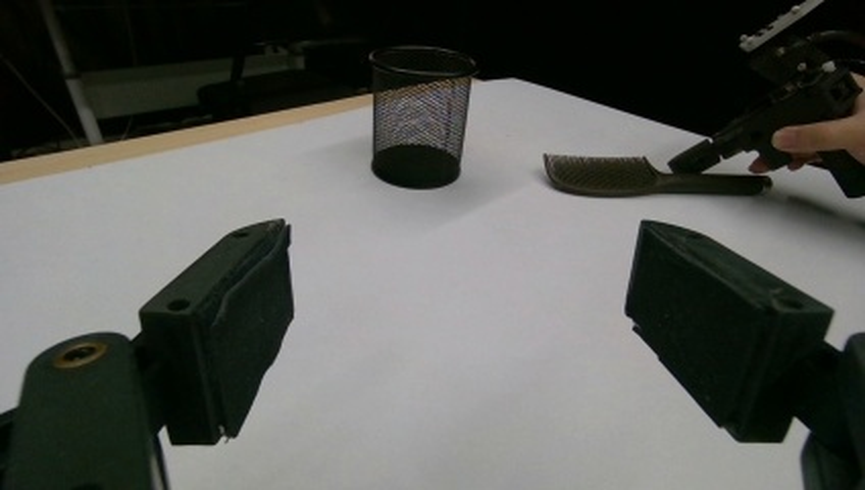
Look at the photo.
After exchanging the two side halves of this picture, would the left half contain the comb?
yes
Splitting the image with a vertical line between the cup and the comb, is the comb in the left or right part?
right
